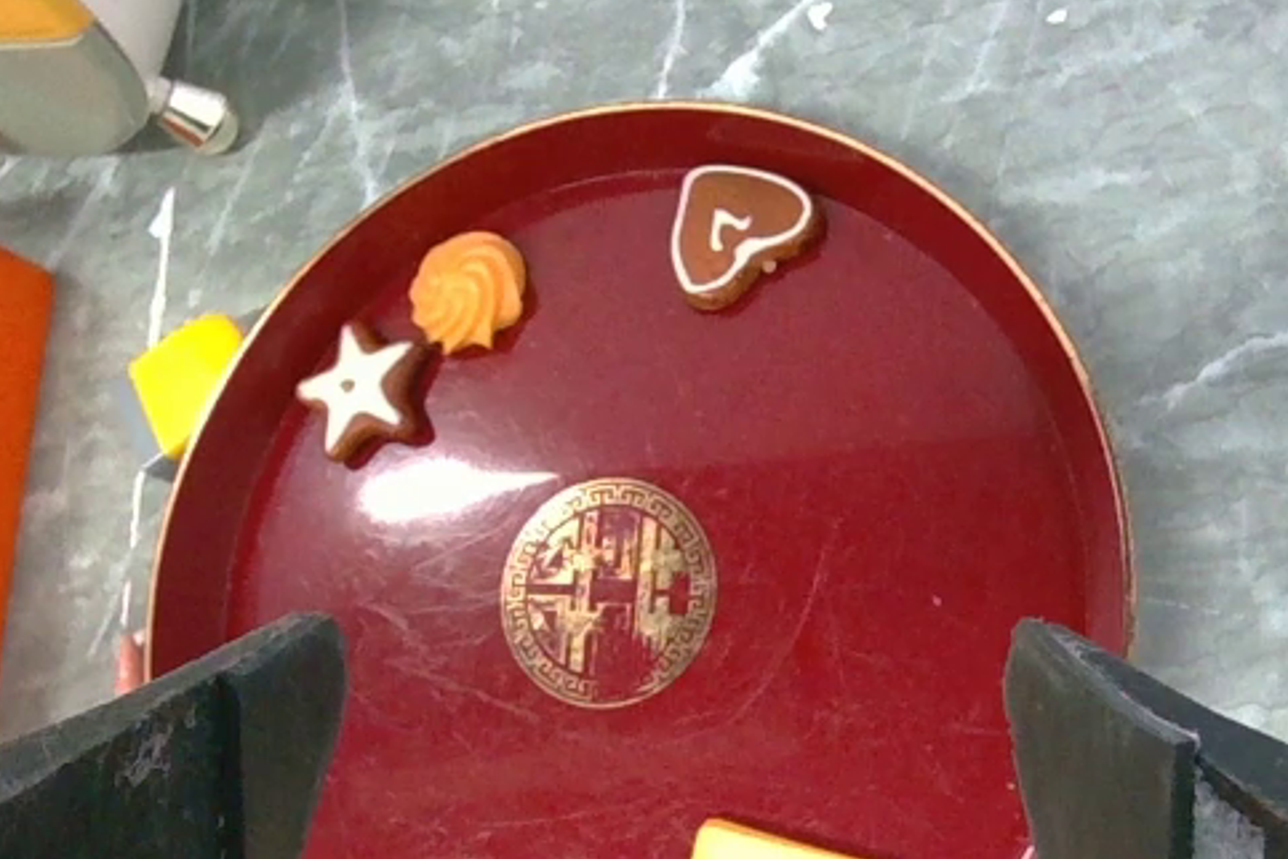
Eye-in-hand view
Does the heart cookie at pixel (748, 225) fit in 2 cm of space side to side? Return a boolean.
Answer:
False
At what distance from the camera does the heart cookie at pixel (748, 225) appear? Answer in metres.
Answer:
About 0.357 m.
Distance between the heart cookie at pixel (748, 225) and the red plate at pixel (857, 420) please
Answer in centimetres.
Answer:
About 7.1 cm.
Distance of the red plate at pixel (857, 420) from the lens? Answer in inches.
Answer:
About 13.5 in.
